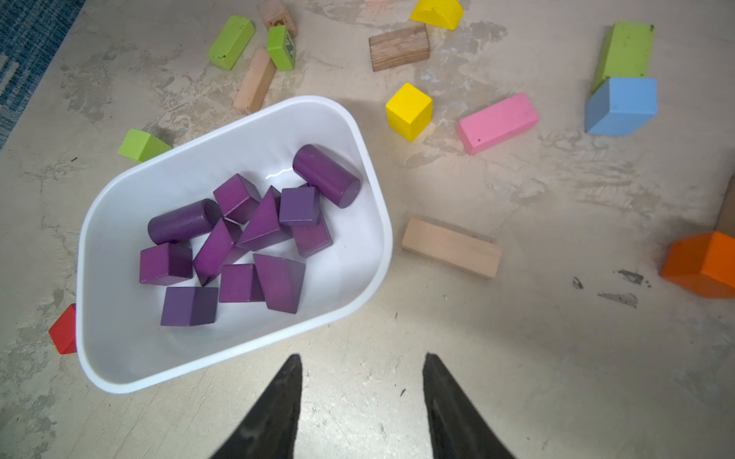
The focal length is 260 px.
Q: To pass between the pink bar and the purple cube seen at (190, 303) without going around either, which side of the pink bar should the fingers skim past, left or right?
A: Left
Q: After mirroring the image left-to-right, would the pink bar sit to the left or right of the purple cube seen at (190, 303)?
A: Left
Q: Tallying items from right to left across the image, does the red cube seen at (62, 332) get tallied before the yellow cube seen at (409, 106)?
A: No
